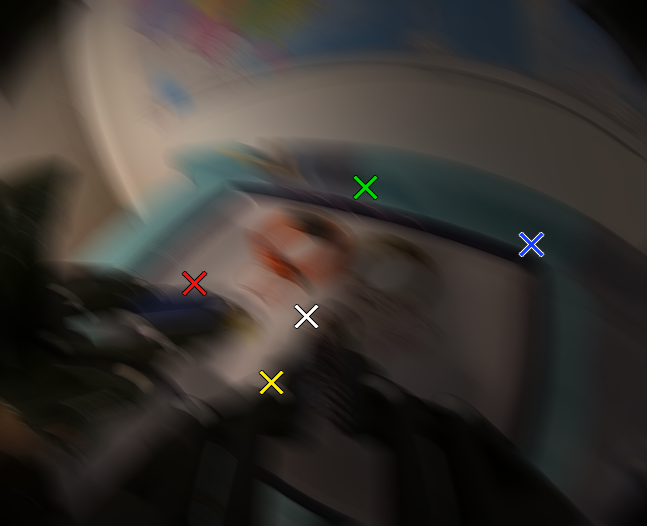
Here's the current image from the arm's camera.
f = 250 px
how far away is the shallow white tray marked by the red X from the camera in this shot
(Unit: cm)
The camera is 20.1 cm from the shallow white tray marked by the red X.

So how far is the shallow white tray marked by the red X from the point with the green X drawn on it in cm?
Close to 20.3 cm.

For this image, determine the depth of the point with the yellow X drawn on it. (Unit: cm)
8.1 cm, roughly.

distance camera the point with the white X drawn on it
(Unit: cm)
It's 16.3 cm away.

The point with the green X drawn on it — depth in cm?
That's 26.2 cm.

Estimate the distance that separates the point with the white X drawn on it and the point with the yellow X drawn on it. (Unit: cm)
approx 8.3 cm

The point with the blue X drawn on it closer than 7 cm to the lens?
no

